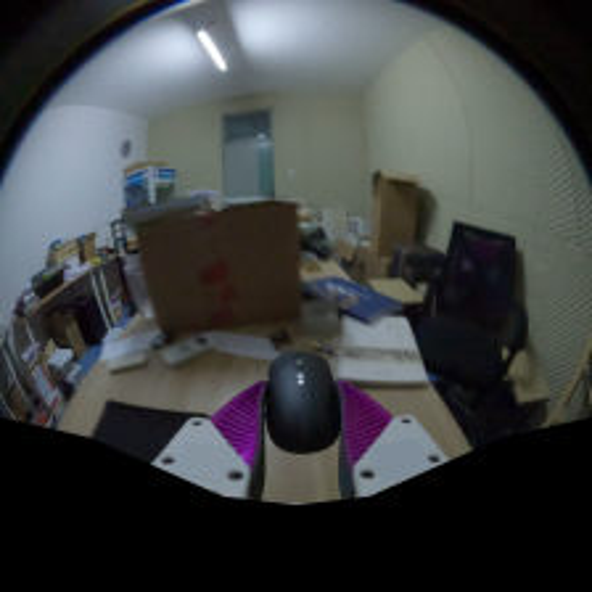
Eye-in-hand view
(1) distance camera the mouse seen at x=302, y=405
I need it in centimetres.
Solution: Approx. 12.3 cm.
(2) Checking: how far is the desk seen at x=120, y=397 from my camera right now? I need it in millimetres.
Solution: Approx. 332 mm.
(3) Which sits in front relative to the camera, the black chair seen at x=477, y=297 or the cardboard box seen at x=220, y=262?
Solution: The cardboard box.
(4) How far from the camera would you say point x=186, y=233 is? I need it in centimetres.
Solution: Approx. 47.8 cm.
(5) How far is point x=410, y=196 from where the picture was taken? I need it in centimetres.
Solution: Approx. 175.7 cm.
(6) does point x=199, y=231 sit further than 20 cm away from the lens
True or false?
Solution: True.
